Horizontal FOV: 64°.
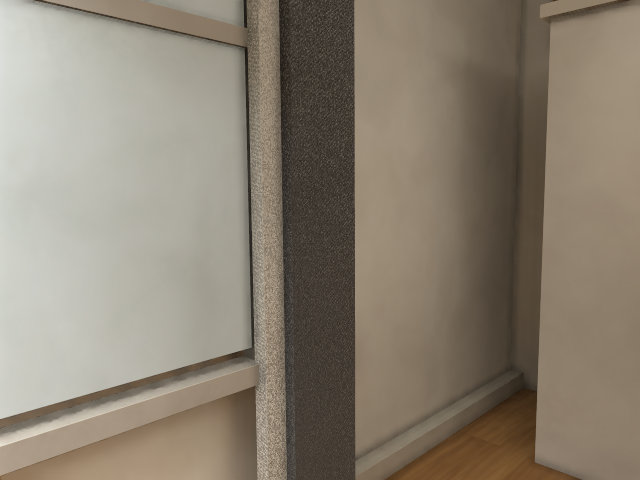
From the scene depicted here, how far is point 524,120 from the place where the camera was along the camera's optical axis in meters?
2.802

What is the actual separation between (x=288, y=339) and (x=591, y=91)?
142.4 centimetres

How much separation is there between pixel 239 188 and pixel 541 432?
1630mm

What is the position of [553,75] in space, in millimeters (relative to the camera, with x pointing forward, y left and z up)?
(1964, -893, 629)

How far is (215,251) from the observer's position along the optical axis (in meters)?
1.344

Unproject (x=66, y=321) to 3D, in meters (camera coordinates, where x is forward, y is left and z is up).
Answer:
(1.090, 0.538, -0.173)

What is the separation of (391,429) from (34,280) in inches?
63.12

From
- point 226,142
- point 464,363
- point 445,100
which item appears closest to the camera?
point 226,142

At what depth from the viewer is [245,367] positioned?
1.409 metres

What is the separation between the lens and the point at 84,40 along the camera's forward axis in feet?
3.537

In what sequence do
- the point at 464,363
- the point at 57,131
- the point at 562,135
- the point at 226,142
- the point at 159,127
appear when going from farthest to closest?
the point at 464,363, the point at 562,135, the point at 226,142, the point at 159,127, the point at 57,131

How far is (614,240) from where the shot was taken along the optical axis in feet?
6.107

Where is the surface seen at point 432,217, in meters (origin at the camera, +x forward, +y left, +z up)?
(2.286, -0.501, 0.100)

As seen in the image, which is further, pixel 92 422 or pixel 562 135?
pixel 562 135

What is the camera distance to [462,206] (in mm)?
2466

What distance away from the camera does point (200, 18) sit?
125.6cm

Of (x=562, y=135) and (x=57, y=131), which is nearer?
(x=57, y=131)

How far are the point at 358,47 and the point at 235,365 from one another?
1.195 metres

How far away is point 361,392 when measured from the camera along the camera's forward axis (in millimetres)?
2010

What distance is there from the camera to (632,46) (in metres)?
1.774

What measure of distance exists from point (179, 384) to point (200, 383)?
5.1 cm

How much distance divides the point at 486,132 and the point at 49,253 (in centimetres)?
214.6

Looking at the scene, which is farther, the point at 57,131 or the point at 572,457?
the point at 572,457
